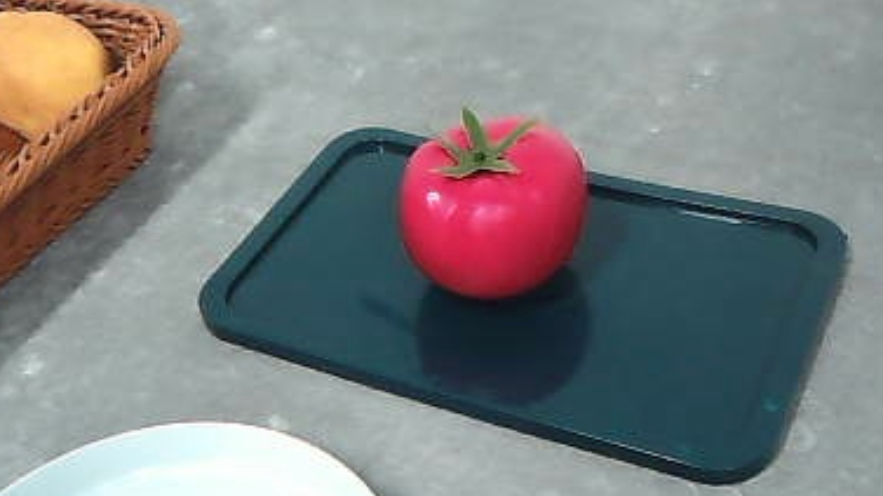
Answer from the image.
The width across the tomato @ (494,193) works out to 7.8 centimeters.
